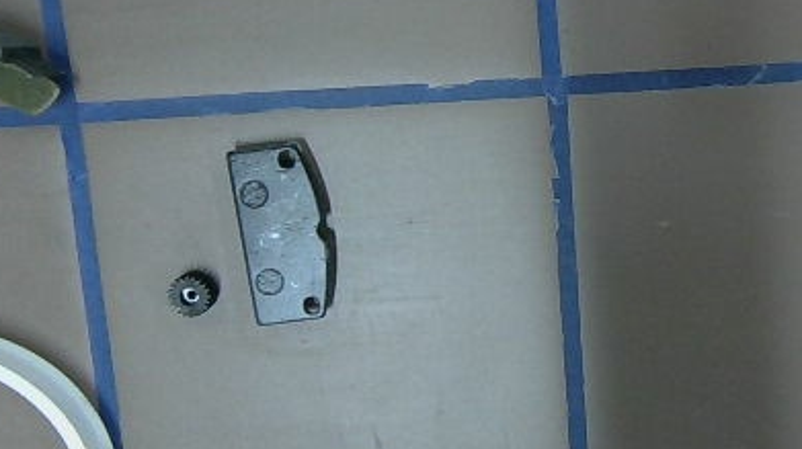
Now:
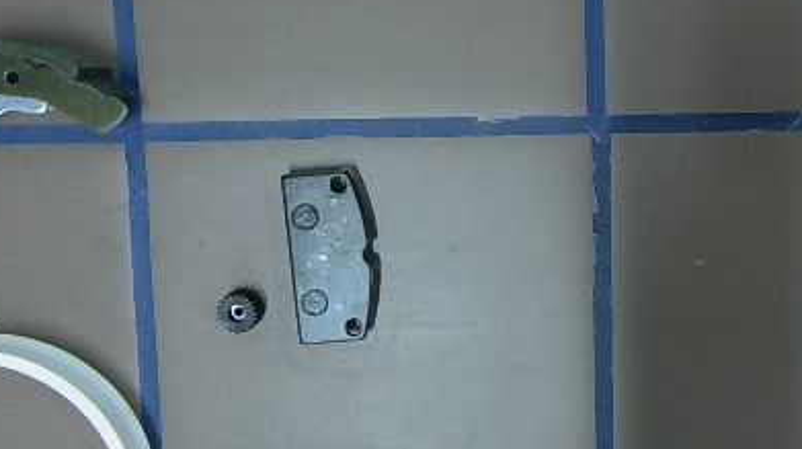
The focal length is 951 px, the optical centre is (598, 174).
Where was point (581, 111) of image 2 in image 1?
[535, 73]
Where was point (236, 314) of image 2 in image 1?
[189, 298]
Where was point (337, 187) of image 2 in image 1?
[285, 162]
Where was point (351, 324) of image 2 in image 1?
[309, 303]
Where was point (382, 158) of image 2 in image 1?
[331, 130]
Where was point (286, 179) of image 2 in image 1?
[231, 156]
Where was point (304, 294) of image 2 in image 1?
[258, 273]
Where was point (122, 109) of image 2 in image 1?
[53, 90]
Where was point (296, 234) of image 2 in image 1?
[246, 213]
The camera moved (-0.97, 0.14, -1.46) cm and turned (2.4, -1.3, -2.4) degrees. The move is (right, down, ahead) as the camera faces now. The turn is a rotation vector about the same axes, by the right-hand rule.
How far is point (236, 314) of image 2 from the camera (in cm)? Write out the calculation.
Match in image 1: (189, 298)
Lens distortion: small
With the camera's turn undone = (189, 298) rotated by (-2.4, 1.3, 2.4) degrees = (206, 321)
Shift in x = 206 - 236 = -30 px
Pixels from centre = 206 - 598 = -392 px
Depth = (focal length * move right - pixels from centre * move ahead) / shift = (951 * (-0.97) - (-392) * (-1.46)) / (-30) = (-922.47 - 572.32) / (-30) = -1494.79 / (-30) = 49.8 cm
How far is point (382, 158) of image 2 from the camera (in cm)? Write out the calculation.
Match in image 1: (331, 130)
Lens distortion: small
With the camera's turn undone = (331, 130) rotated by (-2.4, 1.3, 2.4) degrees = (356, 159)
Shift in x = 356 - 382 = -26 px
Pixels from centre = 356 - 598 = -242 px
Depth = (focal length * move right - pixels from centre * move ahead) / shift = (951 * (-0.97) - (-242) * (-1.46)) / (-26) = (-922.47 - 353.32) / (-26) = -1275.79 / (-26) = 49.1 cm
